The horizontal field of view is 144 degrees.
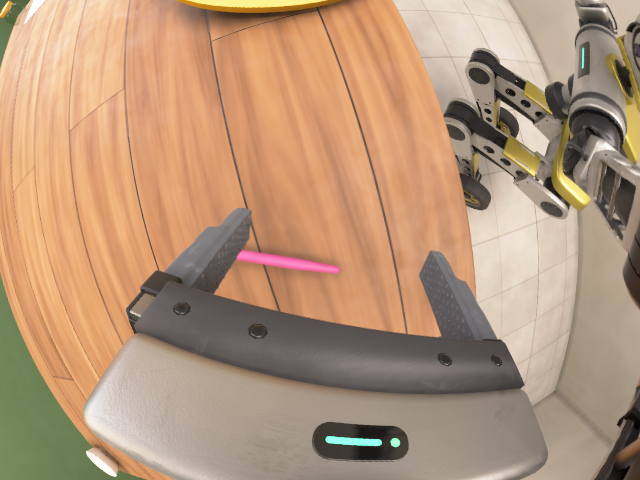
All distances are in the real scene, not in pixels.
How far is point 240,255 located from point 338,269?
10.5cm

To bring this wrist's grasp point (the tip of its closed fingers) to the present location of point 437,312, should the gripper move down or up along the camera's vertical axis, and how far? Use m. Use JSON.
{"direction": "down", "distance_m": 0.036}

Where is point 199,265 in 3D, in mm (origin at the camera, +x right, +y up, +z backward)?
(-48, -10, -93)

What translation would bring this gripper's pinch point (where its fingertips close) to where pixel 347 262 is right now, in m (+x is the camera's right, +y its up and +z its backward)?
(0.017, -0.022, -0.123)

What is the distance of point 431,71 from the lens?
901 millimetres

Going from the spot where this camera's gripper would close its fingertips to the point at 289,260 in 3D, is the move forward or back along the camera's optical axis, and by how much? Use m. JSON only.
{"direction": "forward", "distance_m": 0.111}

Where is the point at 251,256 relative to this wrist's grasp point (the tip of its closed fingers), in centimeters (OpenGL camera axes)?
(-8.4, -1.5, -10.9)

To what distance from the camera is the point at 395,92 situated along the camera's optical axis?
0.245 m

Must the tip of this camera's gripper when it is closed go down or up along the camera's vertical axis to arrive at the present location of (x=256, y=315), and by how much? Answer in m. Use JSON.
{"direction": "down", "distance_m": 0.017}

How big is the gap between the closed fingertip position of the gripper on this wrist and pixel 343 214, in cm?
11.9

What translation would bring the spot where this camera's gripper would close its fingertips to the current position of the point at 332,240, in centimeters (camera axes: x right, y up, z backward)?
(0.1, 0.2, -11.9)

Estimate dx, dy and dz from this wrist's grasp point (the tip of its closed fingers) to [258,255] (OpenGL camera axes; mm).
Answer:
(-77, -14, -110)

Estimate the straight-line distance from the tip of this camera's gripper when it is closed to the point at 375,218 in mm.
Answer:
127

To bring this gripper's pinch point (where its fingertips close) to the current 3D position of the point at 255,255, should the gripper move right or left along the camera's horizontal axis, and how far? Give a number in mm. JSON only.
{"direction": "left", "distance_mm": 80}

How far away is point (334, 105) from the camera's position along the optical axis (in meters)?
0.248

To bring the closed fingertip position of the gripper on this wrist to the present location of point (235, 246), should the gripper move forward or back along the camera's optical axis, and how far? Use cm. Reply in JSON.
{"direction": "back", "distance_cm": 2.5}

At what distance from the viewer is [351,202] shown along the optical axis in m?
0.265

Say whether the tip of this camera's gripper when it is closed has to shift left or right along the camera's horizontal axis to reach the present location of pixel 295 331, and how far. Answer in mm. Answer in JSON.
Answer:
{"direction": "left", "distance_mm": 18}
